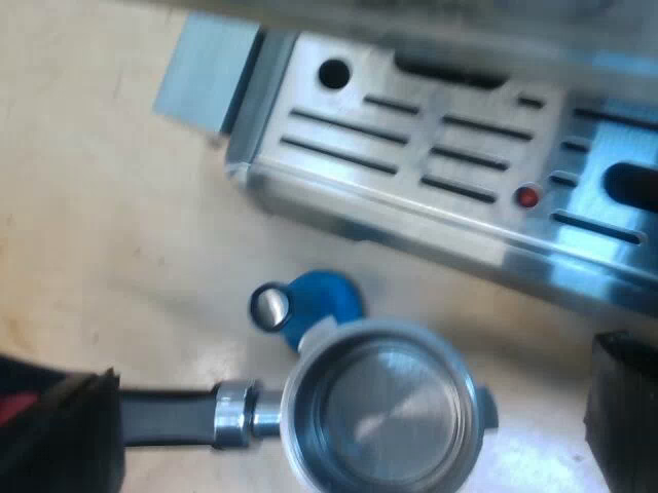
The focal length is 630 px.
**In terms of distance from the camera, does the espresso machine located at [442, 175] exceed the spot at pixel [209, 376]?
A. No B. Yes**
A

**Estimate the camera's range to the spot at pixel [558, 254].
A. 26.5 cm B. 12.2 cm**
A

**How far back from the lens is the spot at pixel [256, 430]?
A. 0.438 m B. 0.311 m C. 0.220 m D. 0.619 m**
C

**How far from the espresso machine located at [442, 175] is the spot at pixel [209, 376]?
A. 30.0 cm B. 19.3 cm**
B

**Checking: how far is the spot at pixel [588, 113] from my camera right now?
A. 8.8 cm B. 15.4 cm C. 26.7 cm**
C

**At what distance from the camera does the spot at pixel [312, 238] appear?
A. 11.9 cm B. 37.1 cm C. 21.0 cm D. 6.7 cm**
B

